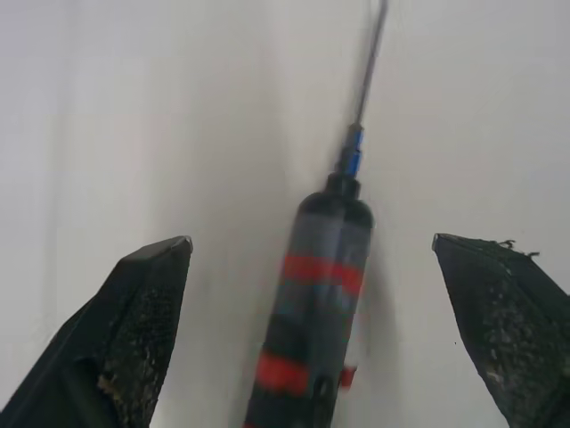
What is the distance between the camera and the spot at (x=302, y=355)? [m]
Depth: 0.110 meters.

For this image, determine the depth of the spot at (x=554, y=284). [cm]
Maybe 6.6 centimeters.

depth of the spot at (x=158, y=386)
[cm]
7.6 centimeters.

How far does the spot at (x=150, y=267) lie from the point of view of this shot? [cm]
About 7.2 centimeters from the camera.

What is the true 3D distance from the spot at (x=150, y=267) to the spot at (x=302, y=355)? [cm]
Close to 6.0 centimeters.

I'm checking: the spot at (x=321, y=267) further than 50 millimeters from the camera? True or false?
true

